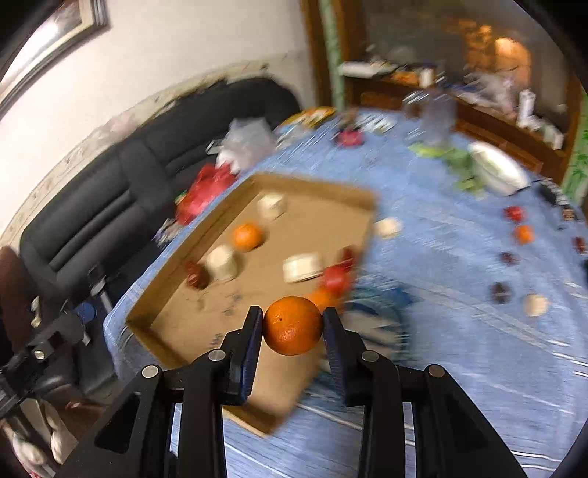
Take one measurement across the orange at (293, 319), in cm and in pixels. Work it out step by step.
Physical size ≈ 3.1 cm
Edge pixels: (290, 356), (296, 296)
Apparent size = √((296 - 290)² + (356 - 296)²) = 60 px
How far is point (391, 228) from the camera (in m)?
0.270
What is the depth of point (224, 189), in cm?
74.3
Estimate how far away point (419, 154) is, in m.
0.405
